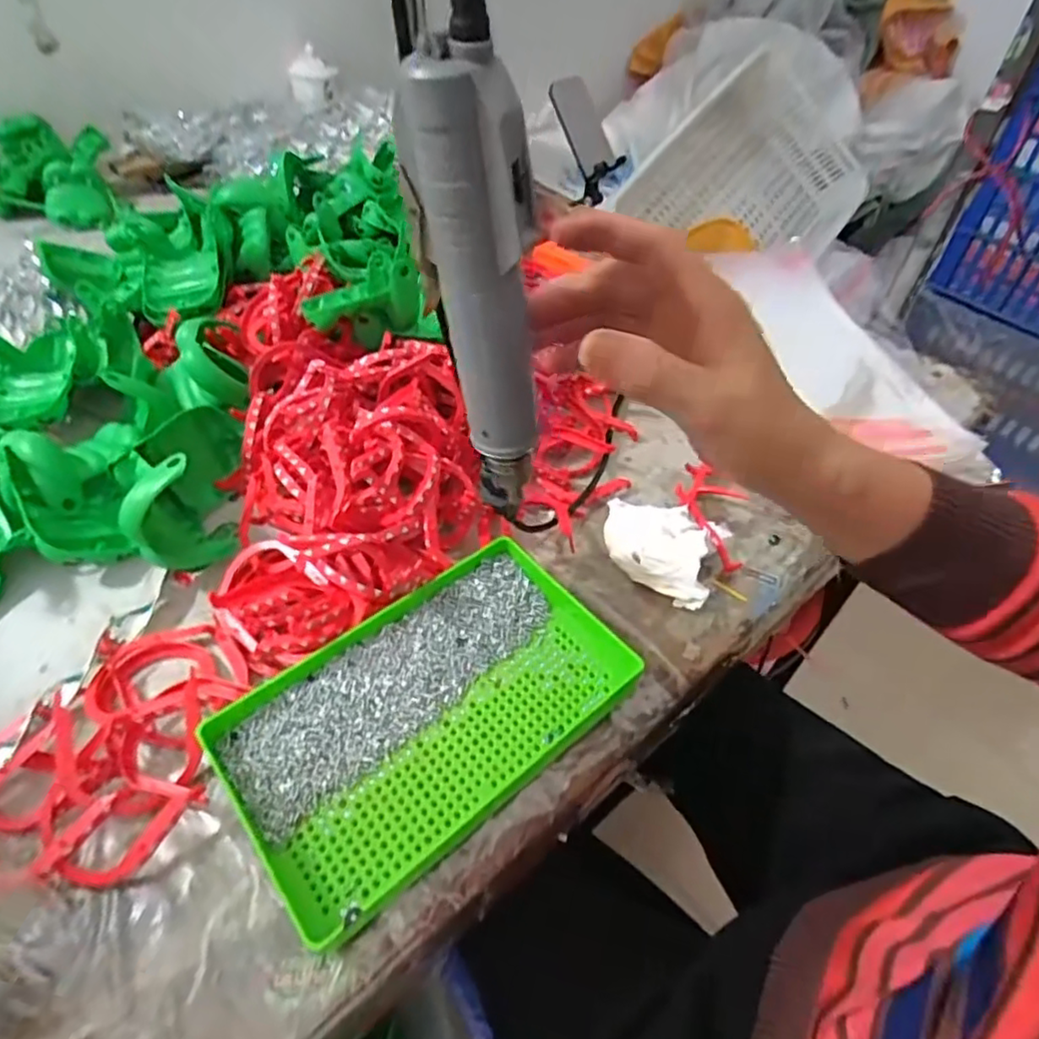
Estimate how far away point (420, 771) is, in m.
0.40
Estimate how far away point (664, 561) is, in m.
0.50
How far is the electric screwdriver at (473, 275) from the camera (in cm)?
26.2
